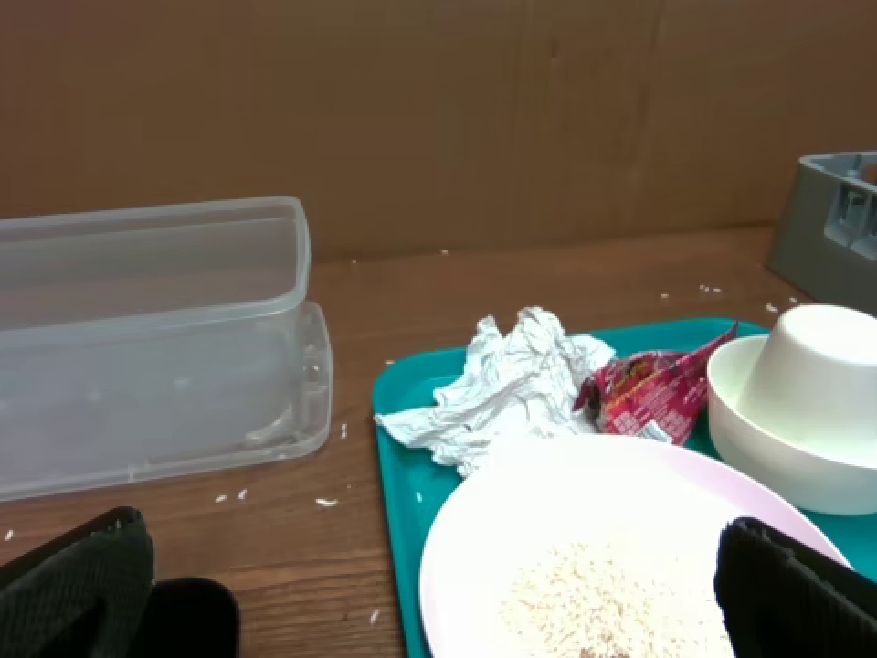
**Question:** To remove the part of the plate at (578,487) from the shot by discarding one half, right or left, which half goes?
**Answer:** right

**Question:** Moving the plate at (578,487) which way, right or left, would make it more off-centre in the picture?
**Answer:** right

